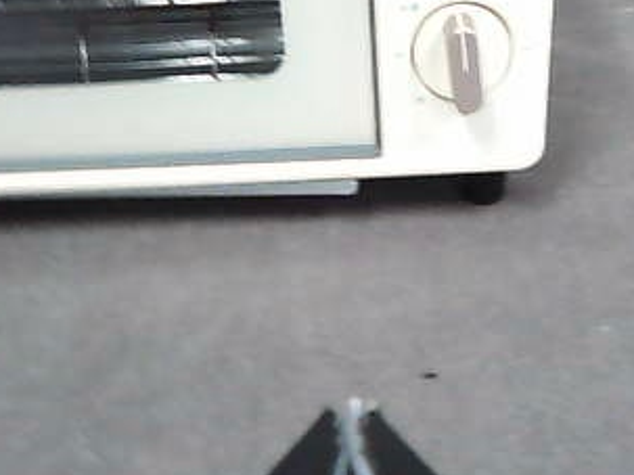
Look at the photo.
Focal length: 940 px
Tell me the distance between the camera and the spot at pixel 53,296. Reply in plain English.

It's 14.7 inches away.

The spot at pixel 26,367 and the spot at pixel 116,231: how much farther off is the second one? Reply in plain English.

It's 2.8 inches farther away.

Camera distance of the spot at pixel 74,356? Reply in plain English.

Close to 13.4 inches.

